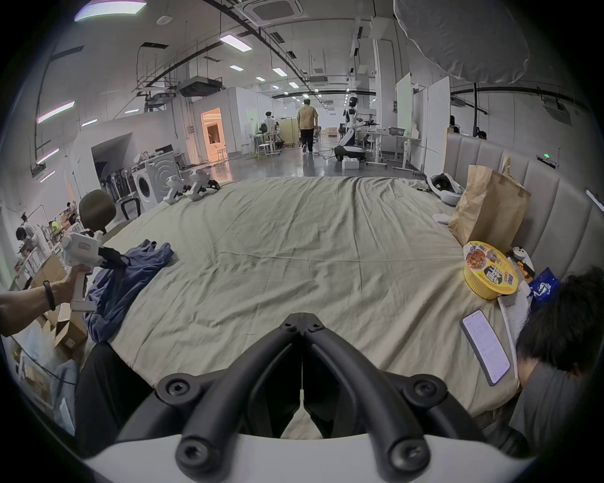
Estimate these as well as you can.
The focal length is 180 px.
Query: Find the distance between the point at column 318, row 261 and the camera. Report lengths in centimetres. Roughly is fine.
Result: 42cm
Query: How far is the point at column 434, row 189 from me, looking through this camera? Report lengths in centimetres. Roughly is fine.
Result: 70cm
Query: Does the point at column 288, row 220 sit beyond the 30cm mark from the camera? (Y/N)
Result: Y
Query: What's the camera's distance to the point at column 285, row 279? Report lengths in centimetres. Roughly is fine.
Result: 38cm
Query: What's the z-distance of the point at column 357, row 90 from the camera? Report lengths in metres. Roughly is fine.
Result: 5.03m
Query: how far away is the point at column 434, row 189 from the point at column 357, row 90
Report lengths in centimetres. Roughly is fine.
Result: 717cm
